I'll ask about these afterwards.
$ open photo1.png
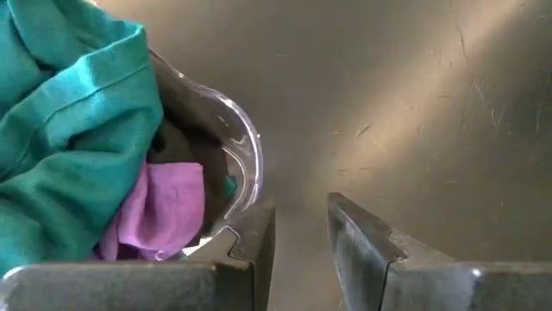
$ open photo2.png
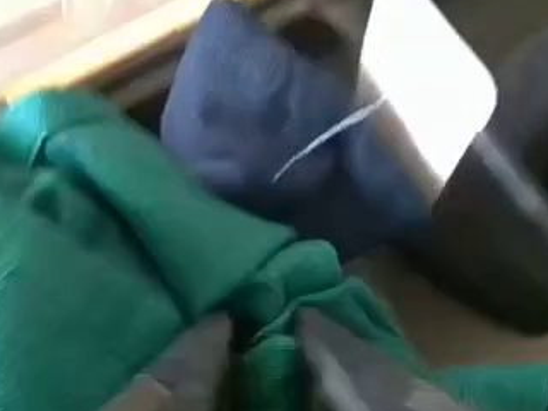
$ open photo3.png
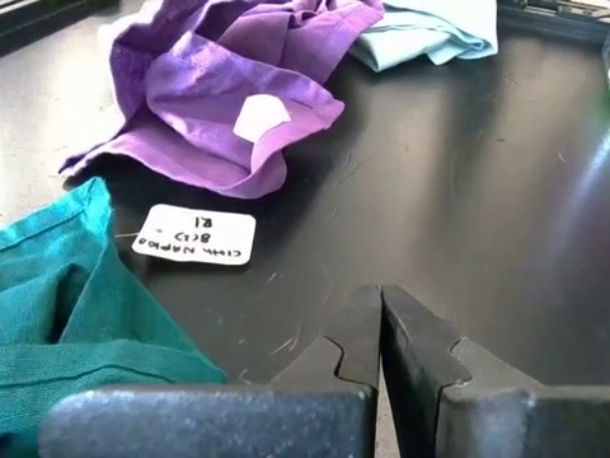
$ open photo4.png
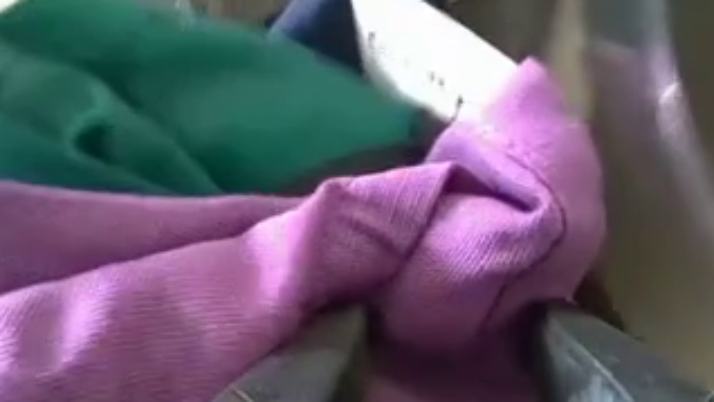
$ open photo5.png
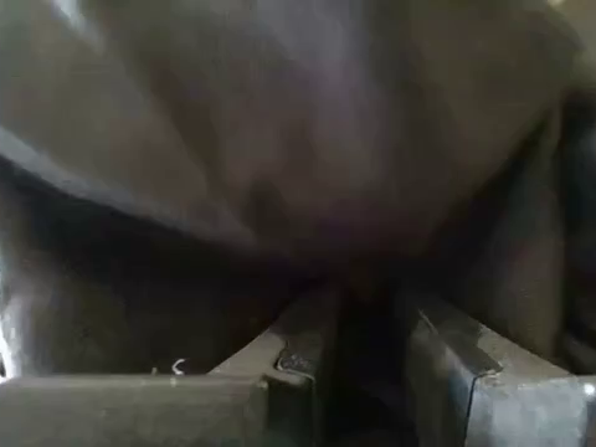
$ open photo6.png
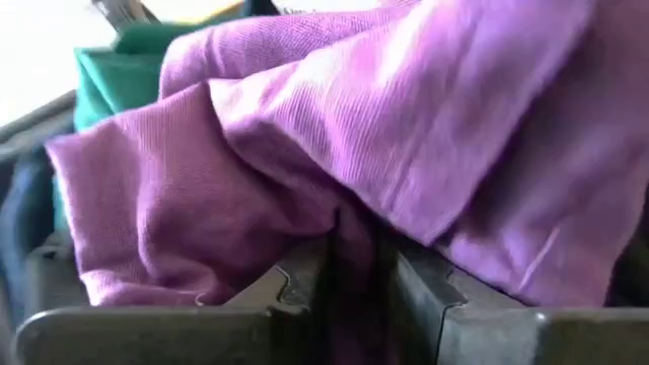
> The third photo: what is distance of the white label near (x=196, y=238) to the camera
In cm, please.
19.4
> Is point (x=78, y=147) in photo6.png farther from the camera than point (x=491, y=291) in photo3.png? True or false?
False
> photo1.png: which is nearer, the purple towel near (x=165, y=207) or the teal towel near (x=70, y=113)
teal towel
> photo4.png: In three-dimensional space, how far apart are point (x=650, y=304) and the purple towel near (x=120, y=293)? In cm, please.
12.0
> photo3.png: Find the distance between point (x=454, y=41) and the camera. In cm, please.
33.8
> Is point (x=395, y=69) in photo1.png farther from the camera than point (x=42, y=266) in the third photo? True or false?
True
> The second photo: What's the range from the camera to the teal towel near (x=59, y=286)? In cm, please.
9.4
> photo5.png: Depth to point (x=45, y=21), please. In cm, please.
8.5
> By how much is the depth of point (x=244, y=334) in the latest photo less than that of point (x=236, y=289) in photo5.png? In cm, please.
6.3
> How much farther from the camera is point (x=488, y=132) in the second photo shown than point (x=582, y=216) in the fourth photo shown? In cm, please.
8.3
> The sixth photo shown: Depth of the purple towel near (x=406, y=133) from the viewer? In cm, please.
7.0
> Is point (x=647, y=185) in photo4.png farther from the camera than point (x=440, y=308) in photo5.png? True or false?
True
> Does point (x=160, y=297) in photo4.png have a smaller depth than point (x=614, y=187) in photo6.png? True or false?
False
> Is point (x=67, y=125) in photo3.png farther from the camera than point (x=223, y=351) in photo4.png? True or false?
True
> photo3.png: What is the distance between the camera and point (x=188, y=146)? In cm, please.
22.0
